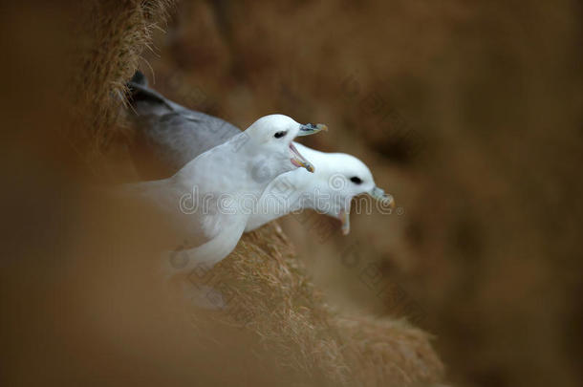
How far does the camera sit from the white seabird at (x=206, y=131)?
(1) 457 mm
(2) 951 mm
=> 2
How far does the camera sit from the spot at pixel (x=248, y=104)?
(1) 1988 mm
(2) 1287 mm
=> 2
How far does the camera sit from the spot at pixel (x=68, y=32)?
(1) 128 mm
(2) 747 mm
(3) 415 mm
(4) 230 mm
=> 2
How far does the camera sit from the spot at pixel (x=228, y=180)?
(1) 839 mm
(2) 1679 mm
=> 1
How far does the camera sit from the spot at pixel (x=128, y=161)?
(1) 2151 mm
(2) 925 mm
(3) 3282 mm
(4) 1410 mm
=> 2
